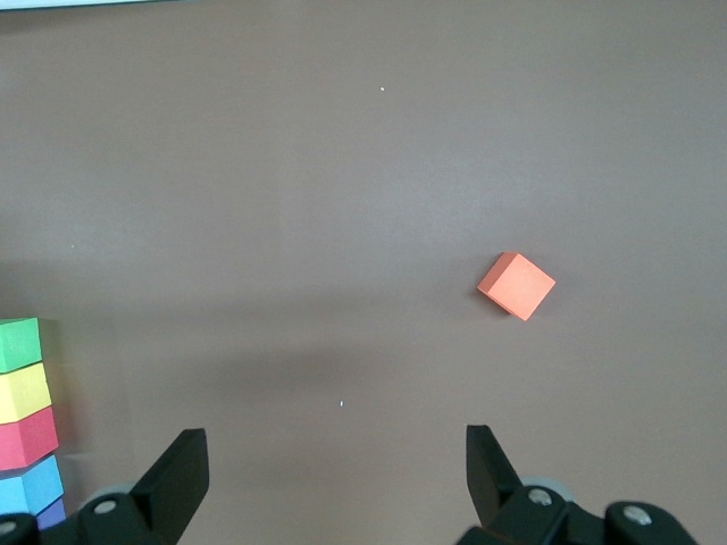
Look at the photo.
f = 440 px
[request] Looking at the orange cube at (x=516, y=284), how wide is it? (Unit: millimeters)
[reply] 71 millimeters
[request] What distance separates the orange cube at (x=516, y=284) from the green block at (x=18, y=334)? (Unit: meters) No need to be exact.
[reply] 0.65 meters or so.
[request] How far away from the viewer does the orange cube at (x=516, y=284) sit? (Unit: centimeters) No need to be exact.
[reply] I'd say 53 centimeters.
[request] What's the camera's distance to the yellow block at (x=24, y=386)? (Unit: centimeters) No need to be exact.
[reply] The yellow block at (x=24, y=386) sits about 58 centimeters away.
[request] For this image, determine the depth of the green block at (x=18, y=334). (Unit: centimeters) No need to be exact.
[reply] 58 centimeters or so.
